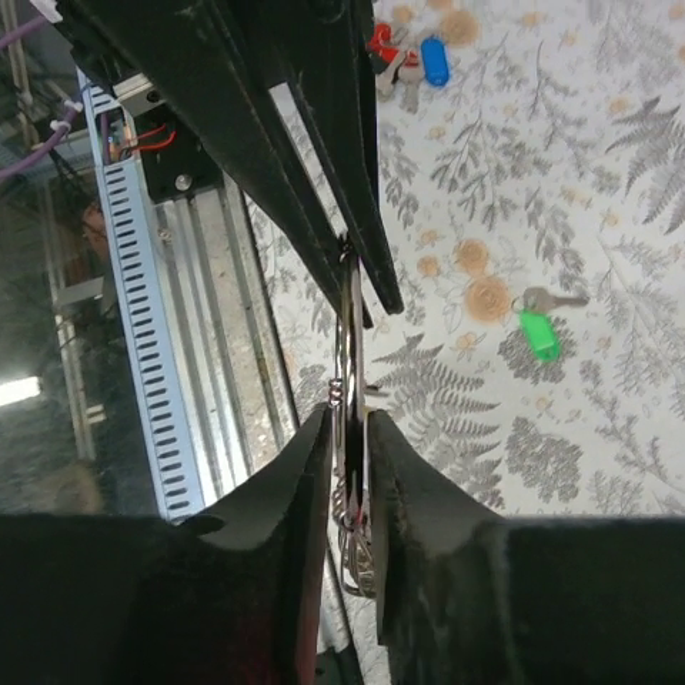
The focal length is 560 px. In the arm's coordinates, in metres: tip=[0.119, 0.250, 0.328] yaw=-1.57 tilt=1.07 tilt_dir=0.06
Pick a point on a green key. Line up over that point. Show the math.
Green key: at (538, 337)
Going straight down, the gripper lands at: (350, 418)
Offset right in the picture: about 0.119 m
Offset up in the picture: about 0.088 m
Picture right, in the arm's axes = (cos(yaw), sin(yaw)) = (cos(-1.57), sin(-1.57)) = (0.001, -1.000)
Picture up, in the arm's axes = (-sin(yaw), cos(yaw)) = (1.000, 0.001)
Move = offset right * picture right + offset up * picture up = 0.119 * (0.001, -1.000) + 0.088 * (1.000, 0.001) = (0.088, -0.119) m
Target = tip + move = (0.119, 0.250) + (0.088, -0.119) = (0.207, 0.131) m
Length of the move = sqrt(0.088^2 + (-0.119)^2) = 0.148 m
Lined up before the move (within 0.02 m)? 0.148 >= 0.02, so no
